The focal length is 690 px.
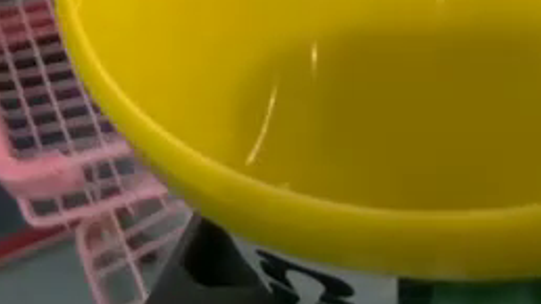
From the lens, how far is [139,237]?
1.082 metres

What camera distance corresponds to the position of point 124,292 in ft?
3.501

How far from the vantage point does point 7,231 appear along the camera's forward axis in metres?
1.037

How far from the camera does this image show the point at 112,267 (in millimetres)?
1051
